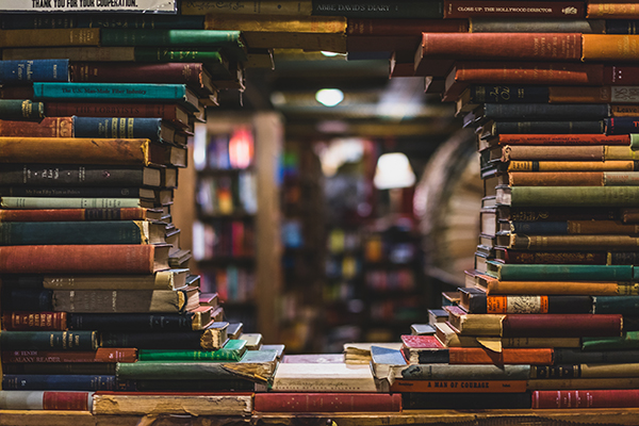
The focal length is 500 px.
### Can you tell me whether the orange book at (459, 386) or the red book at (501, 47) is the bigger object? Answer in a sentence.
Of the orange book at (459, 386) and the red book at (501, 47), the object with the longer maximum extent is the red book.

### what length is the teal book spine at (178, 39)
Roughly is fine. Answer in a sentence.
Lengthwise, the teal book spine at (178, 39) comes in at around 21 centimeters.

### Width of the black book spine at (465, 400) greater than 1.3 centimeters?
Yes

### How long is the black book spine at (465, 400) physically? Roughly is fine. Answer in a sentence.
Measured along its longest side, the black book spine at (465, 400) is about 19 centimeters.

### The orange book at (459, 386) is how far from the camera? Roughly is fine. Answer in a sentence.
Looking through the camera, the orange book at (459, 386) is about 72 centimeters away.

### Measure longest side of the blue book at (116, 92). Roughly is fine. Answer in a sentence.
The real-world length of the blue book at (116, 92) comes to approximately 23 centimeters.

